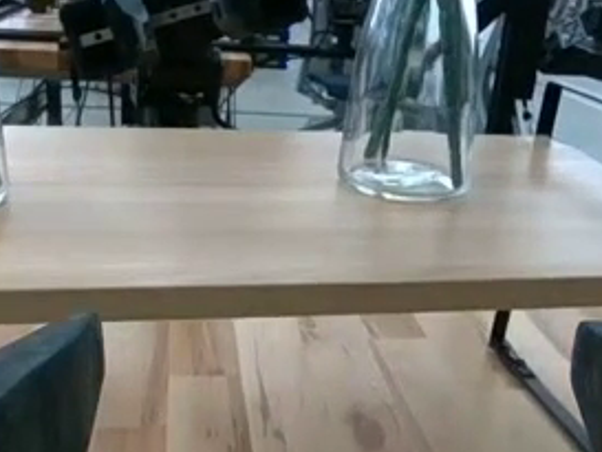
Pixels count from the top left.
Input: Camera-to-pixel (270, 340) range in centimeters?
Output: 46.8 centimeters.
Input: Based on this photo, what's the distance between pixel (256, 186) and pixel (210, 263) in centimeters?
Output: 7.9 centimeters.
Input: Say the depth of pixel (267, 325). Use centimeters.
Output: 48.6 centimeters.
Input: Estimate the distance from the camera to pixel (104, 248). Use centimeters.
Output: 23.2 centimeters.
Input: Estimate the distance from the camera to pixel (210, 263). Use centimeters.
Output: 22.8 centimeters.
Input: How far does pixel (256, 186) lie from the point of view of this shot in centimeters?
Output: 30.0 centimeters.
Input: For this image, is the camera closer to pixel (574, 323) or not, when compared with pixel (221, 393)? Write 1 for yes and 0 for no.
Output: 0
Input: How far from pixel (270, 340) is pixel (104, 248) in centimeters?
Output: 25.0 centimeters.
